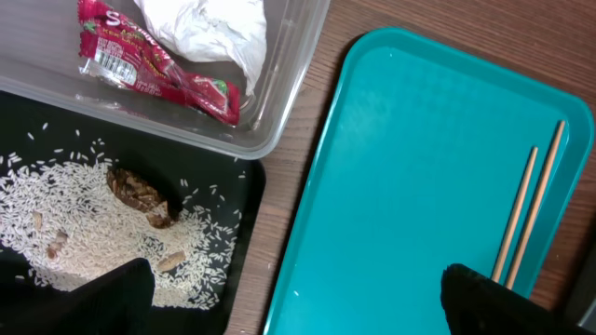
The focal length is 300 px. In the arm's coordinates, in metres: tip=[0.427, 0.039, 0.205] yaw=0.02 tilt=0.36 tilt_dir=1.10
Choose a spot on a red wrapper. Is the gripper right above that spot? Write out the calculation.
Red wrapper: at (159, 75)
Going straight down, the gripper lands at: (261, 173)
Error right in the picture ≈ -0.079 m
Error up in the picture ≈ 0.084 m
Picture right, in the arm's axes = (cos(yaw), sin(yaw)) = (cos(0.02), sin(0.02)) = (1.000, 0.020)
Picture up, in the arm's axes = (-sin(yaw), cos(yaw)) = (-0.020, 1.000)
Move = error right × picture right + error up × picture up = -0.079 × (1.000, 0.020) + 0.084 × (-0.020, 1.000) = (-0.081, 0.082) m
Goal = tip + move = (0.427, 0.039) + (-0.081, 0.082) = (0.346, 0.121) m
Distance to move = √((-0.081)² + 0.082²) = 0.115 m
Lined up (within 0.02 m)? 0.115 ≥ 0.02, so no
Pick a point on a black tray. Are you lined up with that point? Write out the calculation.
Black tray: at (244, 190)
Going straight down, the gripper lands at: (261, 173)
Error right in the picture ≈ -0.016 m
Error up in the picture ≈ -0.017 m
Picture right, in the arm's axes = (cos(yaw), sin(yaw)) = (cos(0.02), sin(0.02)) = (1.000, 0.020)
Picture up, in the arm's axes = (-sin(yaw), cos(yaw)) = (-0.020, 1.000)
Move = error right × picture right + error up × picture up = -0.016 × (1.000, 0.020) + (-0.017) × (-0.020, 1.000) = (-0.016, -0.017) m
Goal = tip + move = (0.427, 0.039) + (-0.016, -0.017) = (0.411, 0.022) m
Distance to move = √((-0.016)² + (-0.017)²) = 0.023 m
Lined up (within 0.02 m)? 0.023 ≥ 0.02, so no
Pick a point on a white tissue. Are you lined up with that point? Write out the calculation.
White tissue: at (214, 27)
Going straight down, the gripper lands at: (261, 173)
Error right in the picture ≈ -0.038 m
Error up in the picture ≈ 0.124 m
Picture right, in the arm's axes = (cos(yaw), sin(yaw)) = (cos(0.02), sin(0.02)) = (1.000, 0.020)
Picture up, in the arm's axes = (-sin(yaw), cos(yaw)) = (-0.020, 1.000)
Move = error right × picture right + error up × picture up = -0.038 × (1.000, 0.020) + 0.124 × (-0.020, 1.000) = (-0.040, 0.123) m
Goal = tip + move = (0.427, 0.039) + (-0.040, 0.123) = (0.387, 0.162) m
Distance to move = √((-0.040)² + 0.123²) = 0.129 m
Lined up (within 0.02 m)? 0.129 ≥ 0.02, so no
